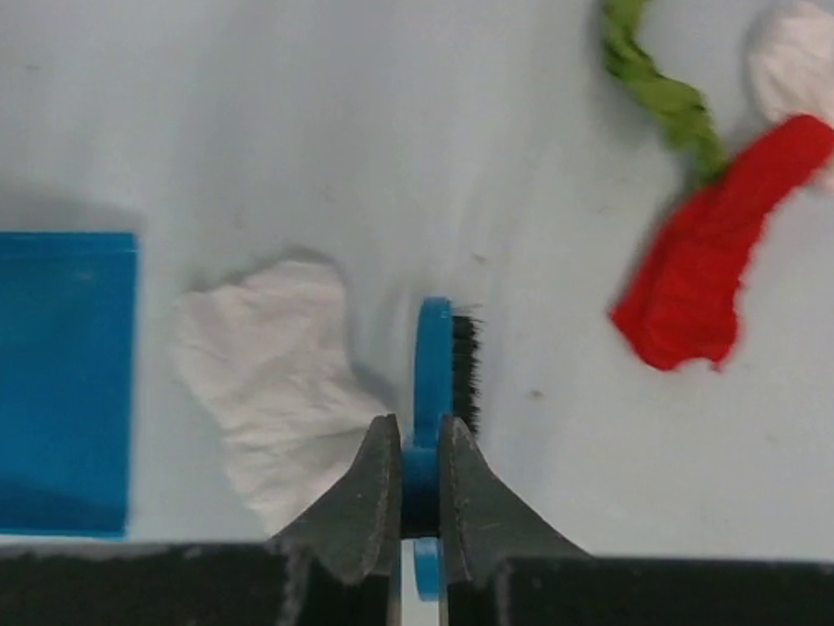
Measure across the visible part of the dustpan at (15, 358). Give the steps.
Real size ≈ 13.0 cm
Edges: (14, 533), (17, 233)
Apparent size = √((17 - 14)² + (533 - 233)²) = 300 px
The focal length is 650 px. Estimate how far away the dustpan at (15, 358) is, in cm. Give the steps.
Depth = focal length × real size / apparent size = 650 × 13.0 / 300 = 28.2 cm
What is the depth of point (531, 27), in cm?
28.0
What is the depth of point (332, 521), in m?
0.09
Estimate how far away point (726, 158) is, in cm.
25.9
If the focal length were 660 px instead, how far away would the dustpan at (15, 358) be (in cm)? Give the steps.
Depth = focal length × real size / apparent size = 660 × 13.0 / 300 = 28.6 cm
